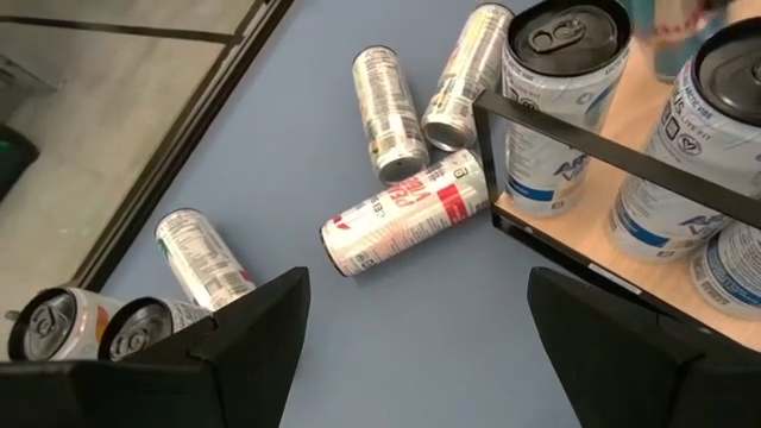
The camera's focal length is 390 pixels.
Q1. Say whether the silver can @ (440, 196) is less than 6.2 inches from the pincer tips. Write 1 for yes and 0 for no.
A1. 0

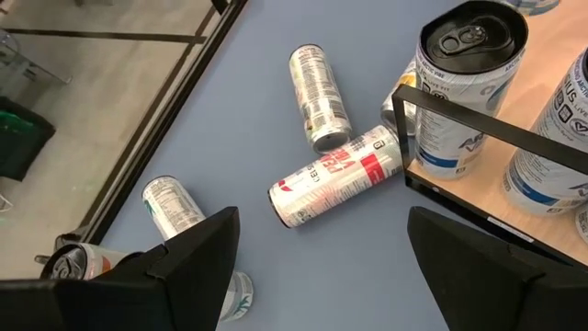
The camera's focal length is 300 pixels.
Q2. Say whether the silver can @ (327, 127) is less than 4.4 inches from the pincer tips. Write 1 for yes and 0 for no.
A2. 0

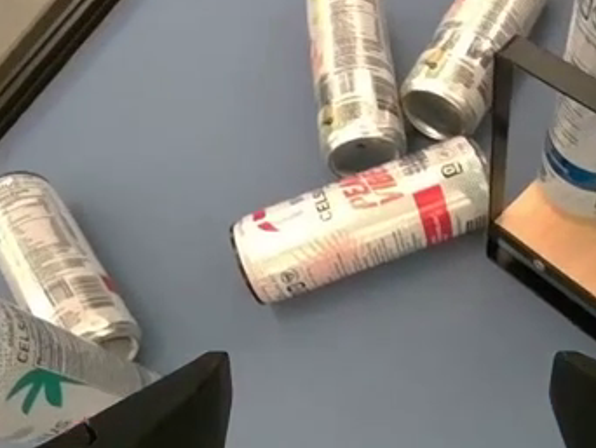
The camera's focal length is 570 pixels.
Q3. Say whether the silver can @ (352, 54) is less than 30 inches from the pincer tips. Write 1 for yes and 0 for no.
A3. 1

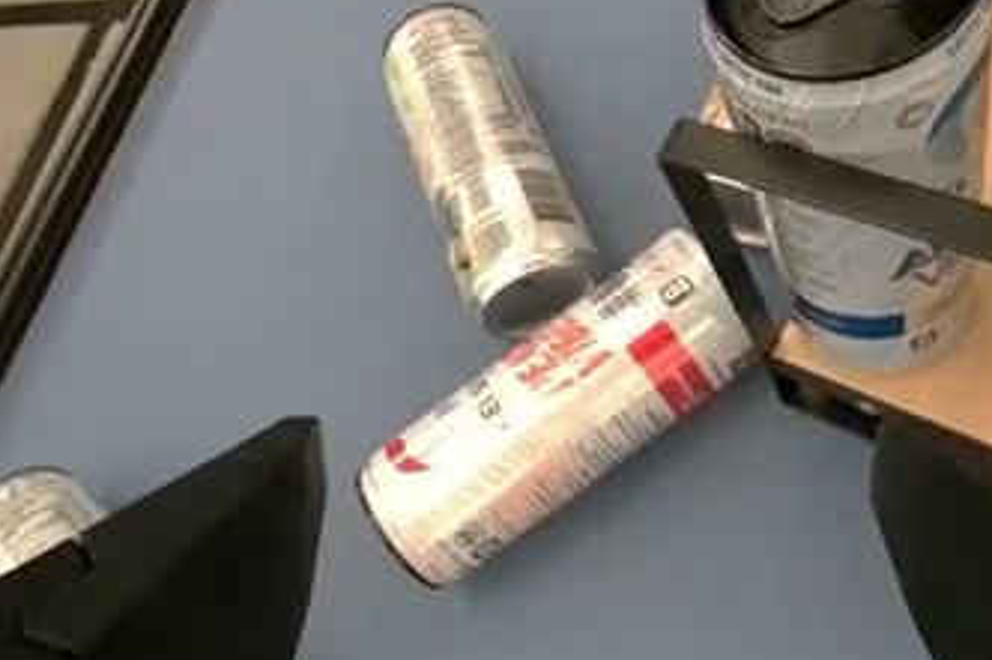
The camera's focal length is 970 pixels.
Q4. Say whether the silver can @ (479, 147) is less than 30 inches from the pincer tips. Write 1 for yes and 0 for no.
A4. 1

